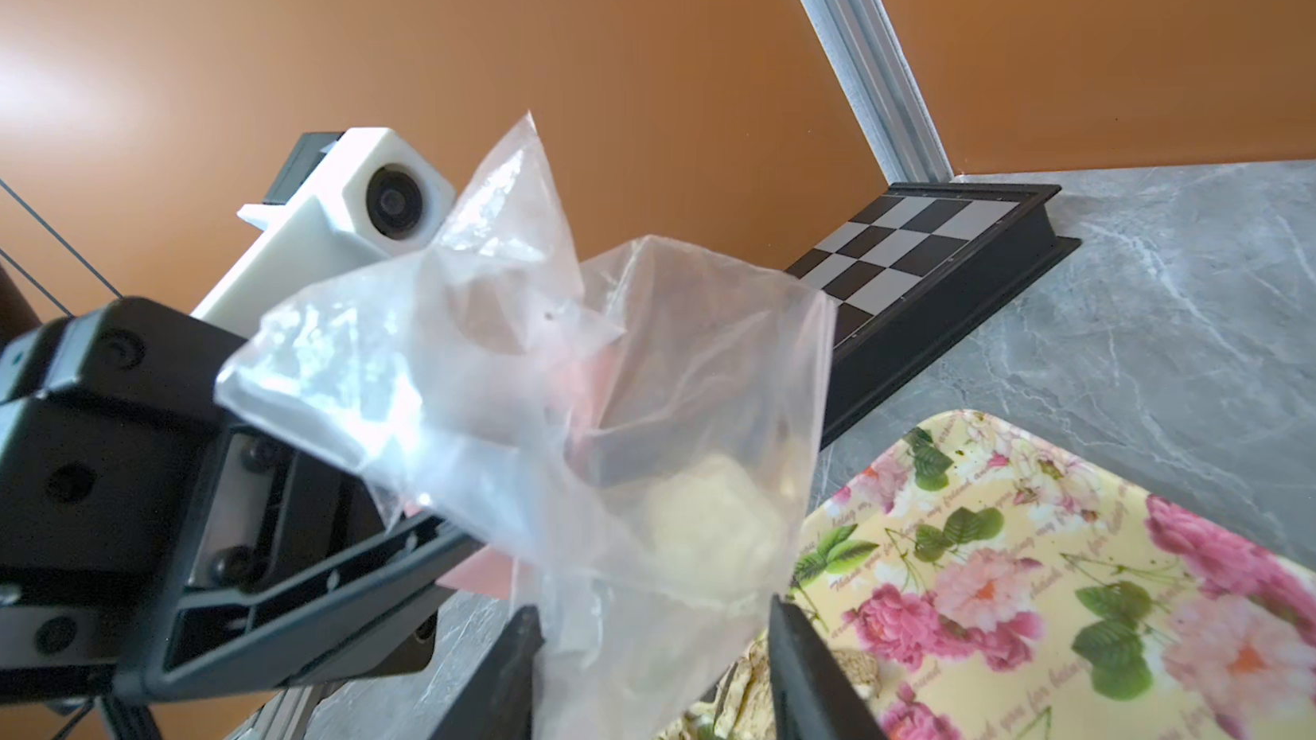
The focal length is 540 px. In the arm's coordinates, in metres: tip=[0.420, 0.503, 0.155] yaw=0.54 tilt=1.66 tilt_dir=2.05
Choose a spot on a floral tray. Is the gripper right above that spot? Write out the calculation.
Floral tray: at (1116, 662)
Going straight down, the gripper lands at: (660, 632)
Error right in the picture ≈ 0.081 m
Error up in the picture ≈ 0.047 m, after correcting for the viewing angle (in raw pixels, the point is below the landing spot)
Picture right, in the arm's axes = (cos(yaw), sin(yaw)) = (cos(0.54), sin(0.54)) = (0.858, 0.514)
Picture up, in the arm's axes = (-sin(yaw), cos(yaw)) = (-0.514, 0.858)
Move = error right × picture right + error up × picture up = 0.081 × (0.858, 0.514) + 0.047 × (-0.514, 0.858) = (0.045, 0.082) m
New position = tip + move = (0.420, 0.503) + (0.045, 0.082) = (0.465, 0.585) m
Distance to move = √(0.045² + 0.082²) = 0.094 m
Lined up (within 0.02 m)? 0.094 ≥ 0.02, so no
